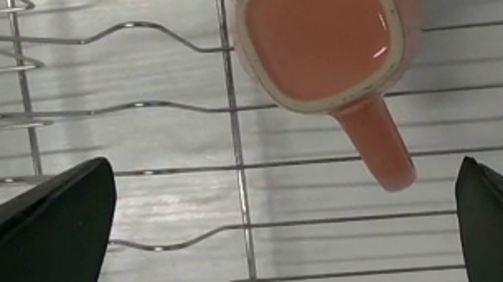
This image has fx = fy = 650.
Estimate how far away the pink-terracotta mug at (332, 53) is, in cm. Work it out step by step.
True size ≈ 5.5 cm
Opposite edges: (239, 50), (410, 57)
Apparent size = sqrt((410 - 239)^2 + (57 - 50)^2) = 171 px
Depth = focal length * true size / apparent size = 650 * 5.5 / 171 = 20.9 cm
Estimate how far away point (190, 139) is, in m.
0.353
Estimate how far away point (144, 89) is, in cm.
35.1
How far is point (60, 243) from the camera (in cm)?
11.8
